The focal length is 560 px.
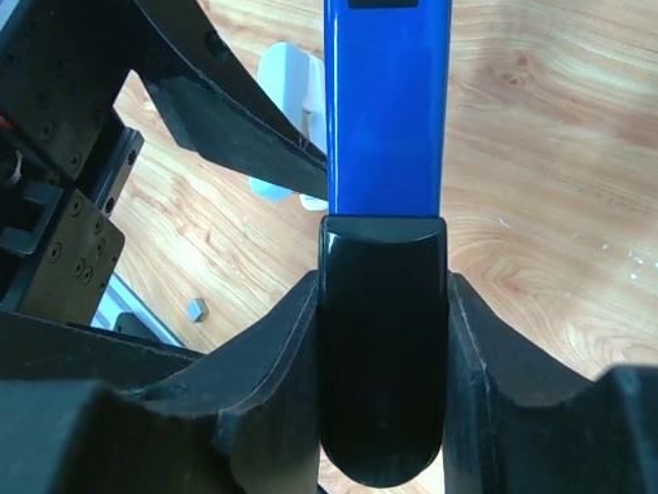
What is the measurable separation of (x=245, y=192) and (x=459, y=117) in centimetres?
18.3

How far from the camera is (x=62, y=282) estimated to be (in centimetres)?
17.7

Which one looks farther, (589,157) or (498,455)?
(589,157)

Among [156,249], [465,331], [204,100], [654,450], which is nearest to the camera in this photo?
[654,450]

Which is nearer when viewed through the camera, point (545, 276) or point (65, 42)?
point (65, 42)

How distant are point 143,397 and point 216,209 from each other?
0.38 m

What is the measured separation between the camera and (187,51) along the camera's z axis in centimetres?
16.1

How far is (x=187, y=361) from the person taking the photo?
164mm

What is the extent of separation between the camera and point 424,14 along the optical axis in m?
0.10

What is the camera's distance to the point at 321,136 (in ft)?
1.19

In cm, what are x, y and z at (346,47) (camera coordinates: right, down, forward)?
(0.4, -3.9, 10.7)

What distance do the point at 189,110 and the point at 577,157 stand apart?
180 mm

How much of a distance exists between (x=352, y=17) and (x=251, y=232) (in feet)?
1.04

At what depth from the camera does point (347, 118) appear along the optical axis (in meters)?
0.11

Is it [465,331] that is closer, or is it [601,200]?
[465,331]

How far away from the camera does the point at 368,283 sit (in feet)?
0.38

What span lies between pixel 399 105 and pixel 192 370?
62 mm

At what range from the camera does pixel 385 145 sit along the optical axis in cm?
11.3

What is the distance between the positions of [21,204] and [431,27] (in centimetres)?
12.6

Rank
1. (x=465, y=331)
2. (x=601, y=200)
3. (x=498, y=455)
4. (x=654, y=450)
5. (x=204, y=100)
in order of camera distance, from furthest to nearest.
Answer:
(x=601, y=200)
(x=204, y=100)
(x=465, y=331)
(x=498, y=455)
(x=654, y=450)

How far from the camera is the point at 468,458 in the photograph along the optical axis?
0.282 feet

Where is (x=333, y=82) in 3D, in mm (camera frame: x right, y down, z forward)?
(1, -33, 110)

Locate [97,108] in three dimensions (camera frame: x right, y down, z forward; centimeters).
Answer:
(-6.7, -4.0, 16.6)
